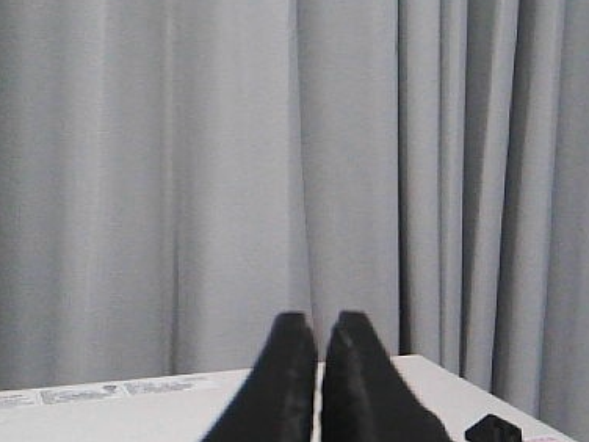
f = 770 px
range to the spot at pixel <69, 204> (m)	0.60
depth reading for the spot at pixel <274, 5> (m)	0.63
3D distance between the spot at pixel <451, 417> and the spot at pixel <274, 5> (m)	0.35
closer one (the spot at pixel <74, 326>, the spot at pixel <533, 235>)	spot at pixel <74, 326>
shallower of the spot at pixel <119, 307> and the spot at pixel <451, 417>	spot at pixel <451, 417>
depth of the spot at pixel <248, 39> (m)	0.63
direct distance the spot at pixel <533, 235>–the spot at pixel <119, 307> (m)	0.42
